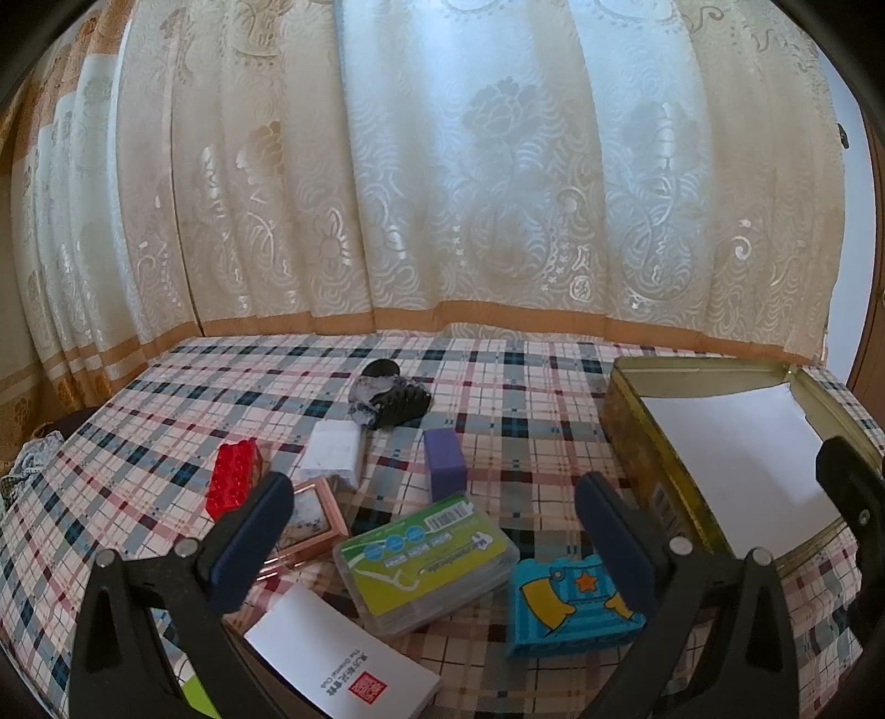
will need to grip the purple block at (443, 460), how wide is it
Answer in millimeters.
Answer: For the purple block at (443, 460), the width is 21 millimeters.
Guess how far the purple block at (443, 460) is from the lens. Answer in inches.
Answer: The z-distance from the camera to the purple block at (443, 460) is 6.9 inches.
